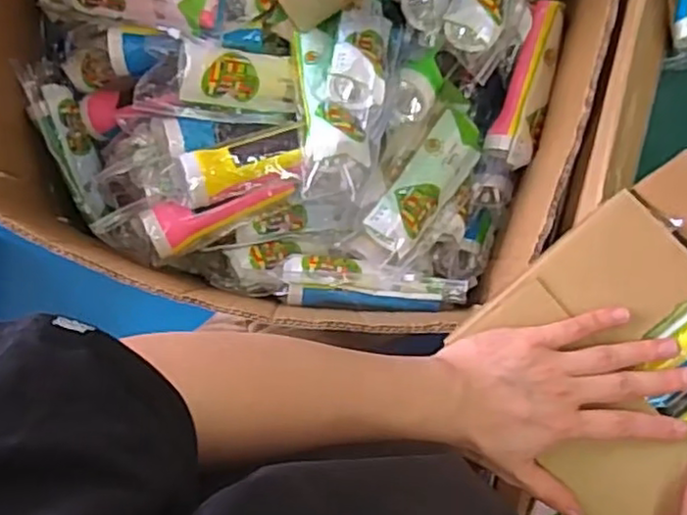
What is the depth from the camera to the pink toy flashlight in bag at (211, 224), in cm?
68.5
